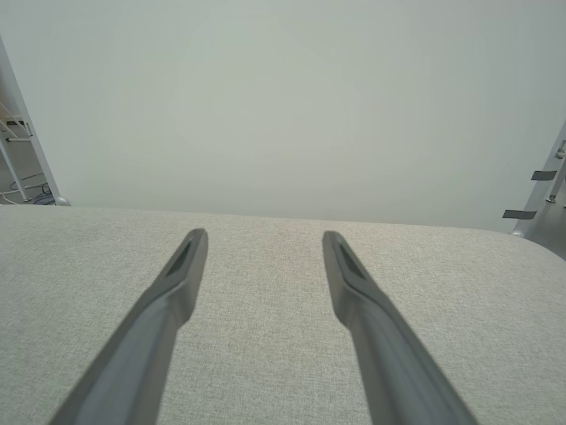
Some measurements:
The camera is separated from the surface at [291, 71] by 56cm.
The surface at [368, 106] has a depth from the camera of 58cm.
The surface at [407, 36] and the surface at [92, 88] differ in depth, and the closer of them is the surface at [407, 36].
